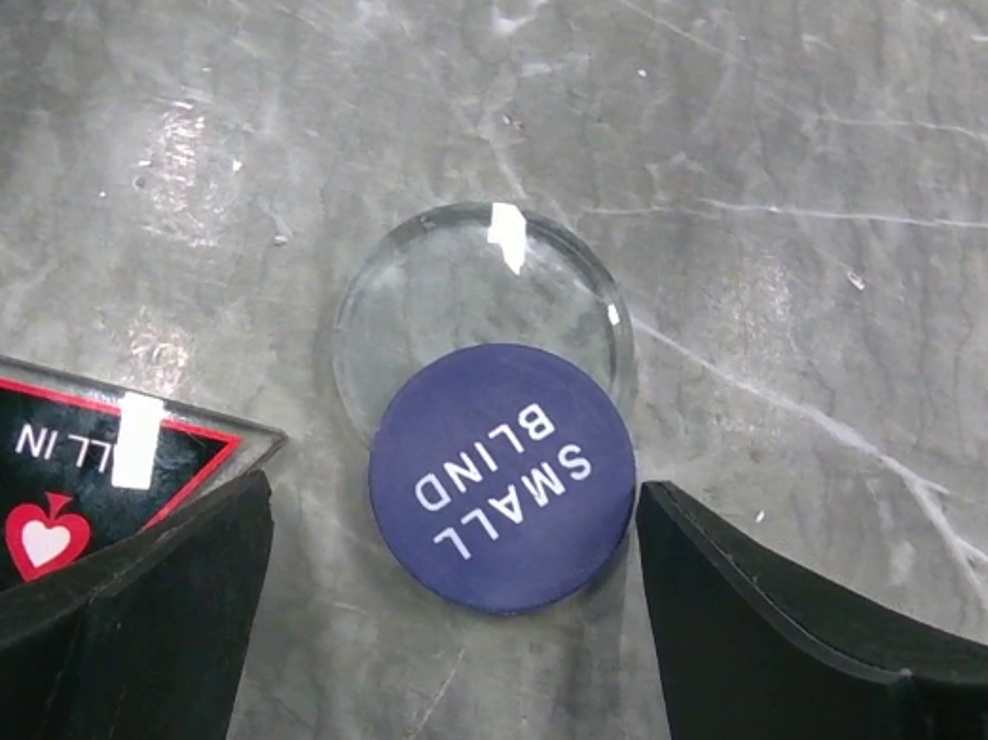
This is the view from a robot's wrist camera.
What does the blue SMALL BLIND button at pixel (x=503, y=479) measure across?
About 4.7 centimeters
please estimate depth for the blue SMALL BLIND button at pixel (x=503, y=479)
About 14.4 centimeters
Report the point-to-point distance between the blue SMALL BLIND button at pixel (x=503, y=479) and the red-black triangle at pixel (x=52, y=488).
About 8.1 centimeters
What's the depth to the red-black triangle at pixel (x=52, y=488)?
About 14.6 centimeters
